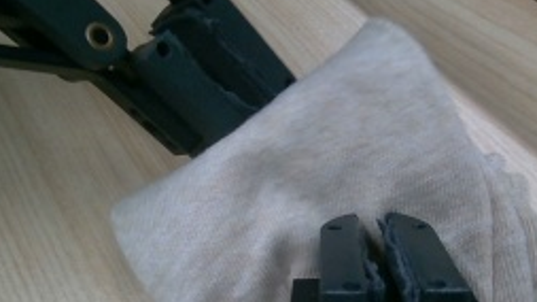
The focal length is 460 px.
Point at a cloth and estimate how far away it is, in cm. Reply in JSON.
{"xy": [357, 147], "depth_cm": 9.3}
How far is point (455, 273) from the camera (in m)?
0.070
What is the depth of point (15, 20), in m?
0.081
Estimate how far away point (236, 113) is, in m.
0.098
